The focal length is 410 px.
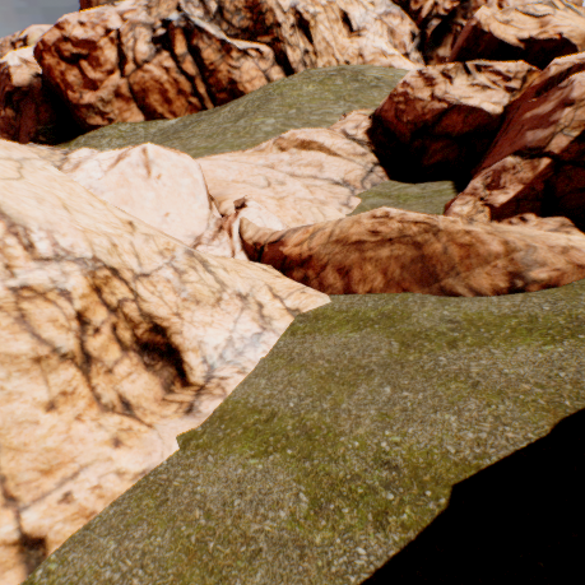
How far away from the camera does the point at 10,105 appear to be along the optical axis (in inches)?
1757

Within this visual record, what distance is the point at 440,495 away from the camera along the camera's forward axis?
14.2 feet

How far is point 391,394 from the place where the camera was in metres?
5.87

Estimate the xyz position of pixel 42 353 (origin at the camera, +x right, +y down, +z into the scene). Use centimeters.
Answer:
(-324, 79, 520)

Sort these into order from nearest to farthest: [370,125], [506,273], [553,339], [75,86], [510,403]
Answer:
[510,403] < [553,339] < [506,273] < [370,125] < [75,86]

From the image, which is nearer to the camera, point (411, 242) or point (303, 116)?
point (411, 242)

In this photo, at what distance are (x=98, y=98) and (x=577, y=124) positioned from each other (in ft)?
141

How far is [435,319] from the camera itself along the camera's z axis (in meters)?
7.21

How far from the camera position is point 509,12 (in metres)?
21.1

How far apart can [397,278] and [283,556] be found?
5750 millimetres

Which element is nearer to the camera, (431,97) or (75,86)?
(431,97)

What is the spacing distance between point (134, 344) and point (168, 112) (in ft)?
132

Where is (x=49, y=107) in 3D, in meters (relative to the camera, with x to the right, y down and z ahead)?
(-27.23, -20.69, 43.81)

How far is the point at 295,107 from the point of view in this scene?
30.0 metres

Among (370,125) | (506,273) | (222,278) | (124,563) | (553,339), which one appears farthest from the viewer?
(370,125)

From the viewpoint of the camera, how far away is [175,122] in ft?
127

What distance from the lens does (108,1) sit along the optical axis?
177 feet

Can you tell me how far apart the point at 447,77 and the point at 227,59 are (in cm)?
2921

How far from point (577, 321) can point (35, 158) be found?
9.76 meters

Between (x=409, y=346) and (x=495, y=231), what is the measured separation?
3278 millimetres

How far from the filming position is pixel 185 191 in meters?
12.0

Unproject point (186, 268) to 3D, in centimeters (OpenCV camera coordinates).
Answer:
(-207, -48, 787)

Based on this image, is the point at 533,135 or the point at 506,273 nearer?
the point at 506,273
